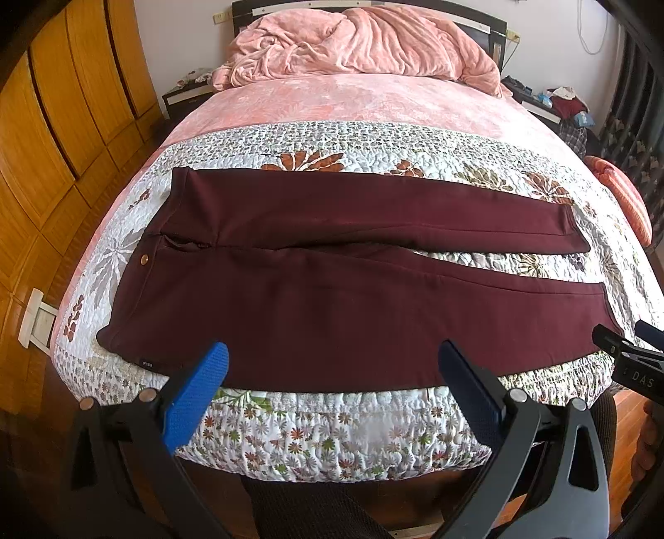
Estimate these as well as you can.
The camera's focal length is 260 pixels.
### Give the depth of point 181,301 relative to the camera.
around 29.4cm

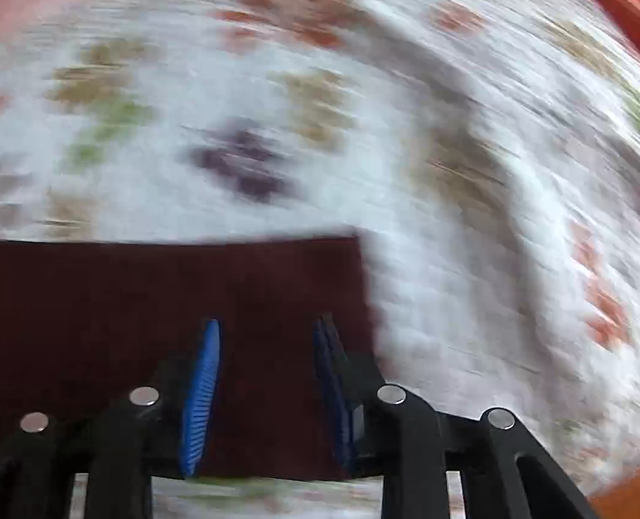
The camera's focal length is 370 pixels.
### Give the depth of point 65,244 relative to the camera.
around 23.3cm

